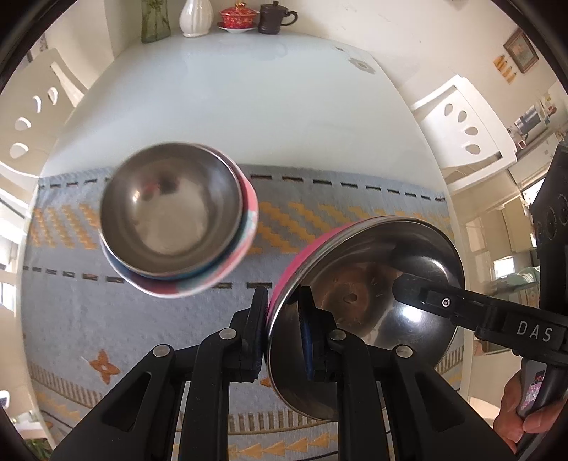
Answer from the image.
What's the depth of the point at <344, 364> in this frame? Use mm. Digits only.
62
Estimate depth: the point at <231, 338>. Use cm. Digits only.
7.5
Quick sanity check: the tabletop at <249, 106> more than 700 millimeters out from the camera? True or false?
False
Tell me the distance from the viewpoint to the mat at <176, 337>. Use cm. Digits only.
18.3
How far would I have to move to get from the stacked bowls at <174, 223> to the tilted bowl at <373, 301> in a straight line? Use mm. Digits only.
173
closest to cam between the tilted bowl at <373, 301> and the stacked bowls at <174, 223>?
tilted bowl
